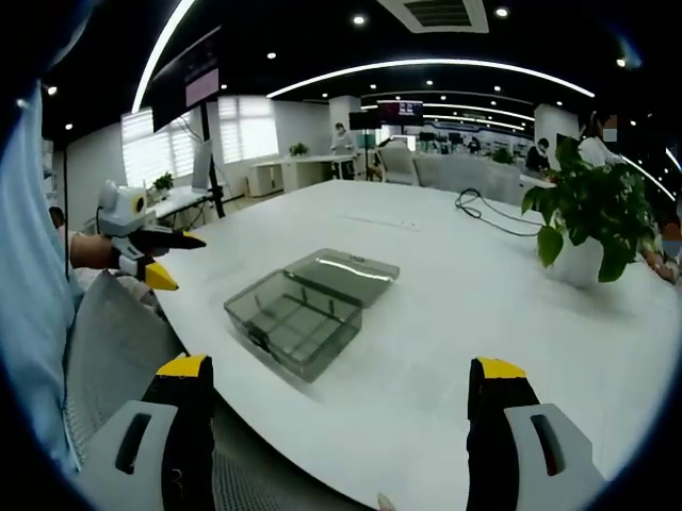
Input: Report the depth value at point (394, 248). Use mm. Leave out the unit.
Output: 495
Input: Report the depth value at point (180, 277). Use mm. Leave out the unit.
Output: 439
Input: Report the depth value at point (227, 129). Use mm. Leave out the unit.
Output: 3889
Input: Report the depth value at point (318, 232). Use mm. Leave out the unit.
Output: 606
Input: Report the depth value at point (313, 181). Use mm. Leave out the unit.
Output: 4038
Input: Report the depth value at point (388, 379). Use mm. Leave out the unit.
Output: 222
